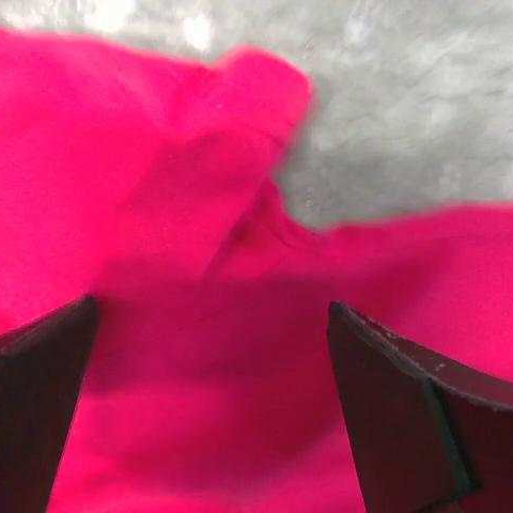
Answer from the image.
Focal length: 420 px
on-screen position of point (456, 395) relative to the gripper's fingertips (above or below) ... below
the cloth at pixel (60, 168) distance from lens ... 5.4 inches
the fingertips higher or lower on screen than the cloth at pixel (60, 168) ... lower
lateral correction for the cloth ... left 1.9 inches
